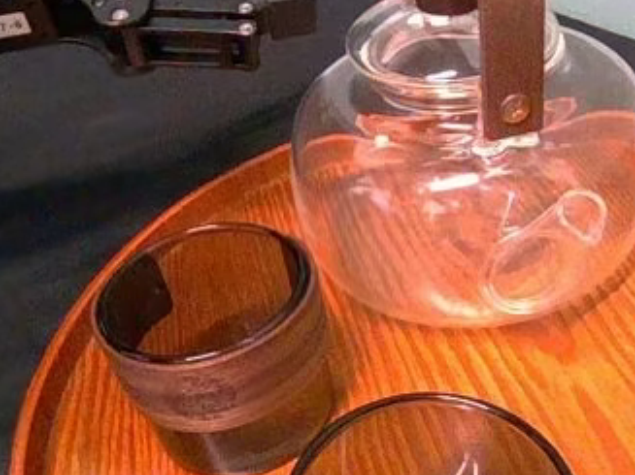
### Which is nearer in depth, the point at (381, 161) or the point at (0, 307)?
The point at (381, 161)

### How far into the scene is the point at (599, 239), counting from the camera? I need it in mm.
263 mm

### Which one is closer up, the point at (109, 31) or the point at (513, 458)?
The point at (513, 458)

